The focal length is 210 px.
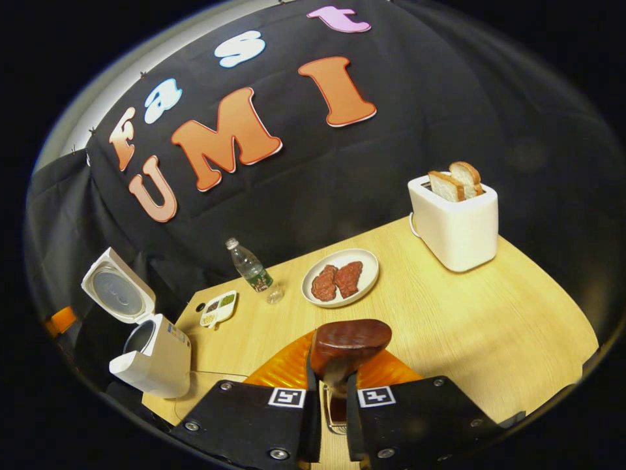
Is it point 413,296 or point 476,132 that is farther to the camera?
point 476,132

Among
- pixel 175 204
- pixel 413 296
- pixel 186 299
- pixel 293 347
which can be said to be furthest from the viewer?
pixel 186 299

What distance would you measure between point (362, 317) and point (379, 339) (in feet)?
1.057

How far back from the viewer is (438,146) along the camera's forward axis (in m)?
0.527

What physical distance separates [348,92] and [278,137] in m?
0.270

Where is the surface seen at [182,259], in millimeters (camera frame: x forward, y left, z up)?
(929, 674, -137)

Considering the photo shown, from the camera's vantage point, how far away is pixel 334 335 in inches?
3.10

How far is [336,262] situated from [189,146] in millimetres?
690

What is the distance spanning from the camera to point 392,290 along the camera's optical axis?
1.271 ft

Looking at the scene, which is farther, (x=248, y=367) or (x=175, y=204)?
(x=175, y=204)

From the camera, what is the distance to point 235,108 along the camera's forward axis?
1.751 ft

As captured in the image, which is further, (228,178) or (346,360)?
(228,178)

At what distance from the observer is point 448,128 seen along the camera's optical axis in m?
0.489

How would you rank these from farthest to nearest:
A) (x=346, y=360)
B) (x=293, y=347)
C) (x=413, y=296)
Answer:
1. (x=413, y=296)
2. (x=293, y=347)
3. (x=346, y=360)

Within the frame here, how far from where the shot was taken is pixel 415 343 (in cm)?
25.3

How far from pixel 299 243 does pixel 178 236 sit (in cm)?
58.5

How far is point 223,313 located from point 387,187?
69.9cm

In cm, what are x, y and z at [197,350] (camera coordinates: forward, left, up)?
(47.2, 36.1, -39.0)

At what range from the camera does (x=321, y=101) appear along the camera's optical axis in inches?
20.08

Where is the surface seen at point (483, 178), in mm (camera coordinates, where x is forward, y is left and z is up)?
(535, -595, 234)

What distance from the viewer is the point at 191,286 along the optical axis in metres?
1.067

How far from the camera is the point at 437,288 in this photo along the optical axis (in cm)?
32.7

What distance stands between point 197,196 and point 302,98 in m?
0.549
